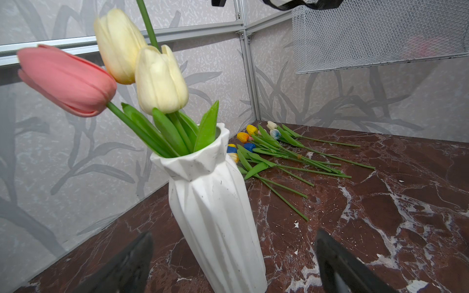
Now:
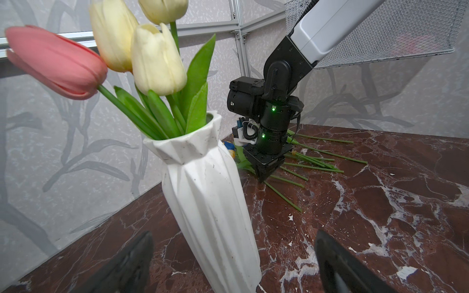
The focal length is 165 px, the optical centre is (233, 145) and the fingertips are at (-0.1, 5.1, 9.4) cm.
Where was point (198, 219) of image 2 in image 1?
[205, 235]
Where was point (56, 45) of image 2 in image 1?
[66, 65]
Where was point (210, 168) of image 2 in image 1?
[217, 185]
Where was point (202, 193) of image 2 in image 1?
[210, 210]
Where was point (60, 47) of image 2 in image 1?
[70, 67]
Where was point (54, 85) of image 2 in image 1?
[64, 105]
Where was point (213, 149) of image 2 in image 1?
[221, 164]
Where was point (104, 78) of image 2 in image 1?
[113, 95]
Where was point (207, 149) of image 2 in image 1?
[214, 165]
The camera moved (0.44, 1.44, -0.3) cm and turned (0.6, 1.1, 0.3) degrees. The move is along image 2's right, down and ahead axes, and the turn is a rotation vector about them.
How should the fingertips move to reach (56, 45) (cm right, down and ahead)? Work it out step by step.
Match in image 1: (66, 65)
Lens distortion: small
With the camera's turn undone = (66, 65) rotated by (-0.6, -1.1, -0.3) degrees = (60, 66)
Shift in y = 66 - 45 = 21 px
Pixels from centre = 66 - 145 = -79 px
Depth = (focal length · move down - pixels from centre · move ahead) / shift = (165 · 1.44 - (-79) · (-0.3)) / 21 = (237.6 - 23.7) / 21 = 213.9 / 21 = 10.2 cm
Right of the camera ≈ -11.1 cm
Down from the camera ≈ -5.9 cm
From the fingertips = (right, down, depth) - fingertips = (-11.1, -5.9, 10.2) - (-0.1, 5.1, 9.4) = (-11.0, -11.0, 0.8) cm
Is that point where the fingertips would close? no
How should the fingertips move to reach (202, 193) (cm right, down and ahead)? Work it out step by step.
Match in image 1: (210, 210)
Lens distortion: small
With the camera's turn undone = (210, 210) rotated by (-0.6, -1.1, -0.3) degrees = (207, 212)
Shift in y = 212 - 193 = 19 px
Pixels from centre = 212 - 145 = 67 px
Depth = (focal length · move down - pixels from centre · move ahead) / shift = (165 · 1.44 - 67 · (-0.3)) / 19 = (237.6 - (-20.1)) / 19 = 257.7 / 19 = 13.6 cm
Right of the camera ≈ -2.5 cm
Down from the camera ≈ 3.7 cm
From the fingertips = (right, down, depth) - fingertips = (-2.5, 3.7, 13.6) - (-0.1, 5.1, 9.4) = (-2.4, -1.4, 4.2) cm
Is that point where the fingertips would close? no
